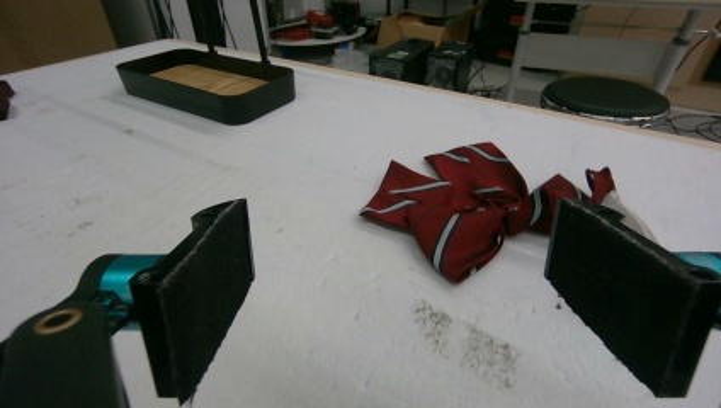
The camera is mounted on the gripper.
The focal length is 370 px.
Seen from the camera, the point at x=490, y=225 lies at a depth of 21.8 cm.
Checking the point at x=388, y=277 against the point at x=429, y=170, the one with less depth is the point at x=388, y=277.
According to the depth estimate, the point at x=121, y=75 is 41.5 cm from the camera.
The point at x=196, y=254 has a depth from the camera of 7.2 cm.
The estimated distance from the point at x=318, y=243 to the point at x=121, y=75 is 35.3 cm.
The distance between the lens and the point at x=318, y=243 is 22.7 cm.
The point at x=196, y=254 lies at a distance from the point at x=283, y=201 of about 19.2 cm.
